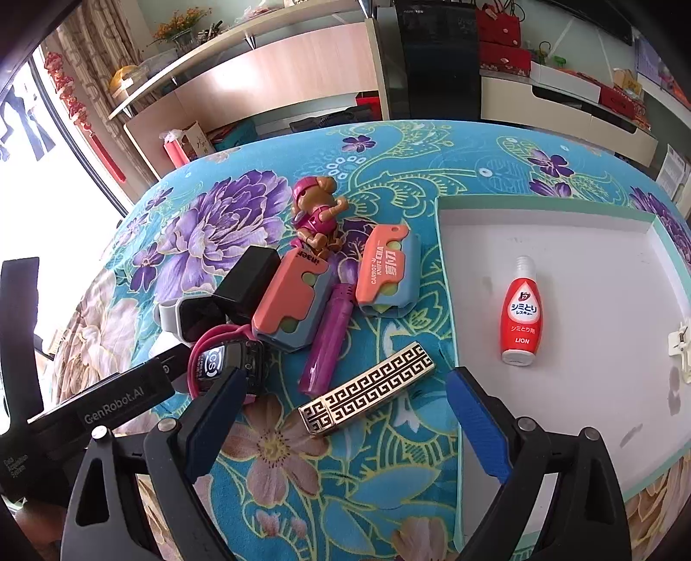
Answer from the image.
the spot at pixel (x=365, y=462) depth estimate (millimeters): 127
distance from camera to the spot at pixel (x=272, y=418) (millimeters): 152
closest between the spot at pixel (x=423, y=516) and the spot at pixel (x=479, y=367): spot at pixel (x=423, y=516)
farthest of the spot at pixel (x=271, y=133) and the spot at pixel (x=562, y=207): spot at pixel (x=271, y=133)
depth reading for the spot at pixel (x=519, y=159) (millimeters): 230
